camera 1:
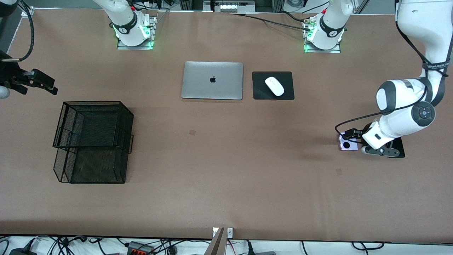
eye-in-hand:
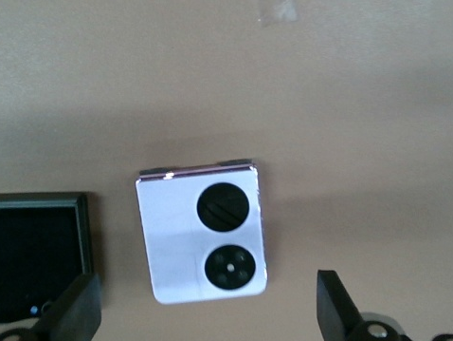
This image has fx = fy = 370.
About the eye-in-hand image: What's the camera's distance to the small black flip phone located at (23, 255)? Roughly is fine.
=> About 231 mm
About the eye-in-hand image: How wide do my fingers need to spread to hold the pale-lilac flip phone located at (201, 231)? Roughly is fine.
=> About 75 mm
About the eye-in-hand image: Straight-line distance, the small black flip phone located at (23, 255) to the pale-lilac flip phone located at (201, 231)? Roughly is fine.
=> About 114 mm
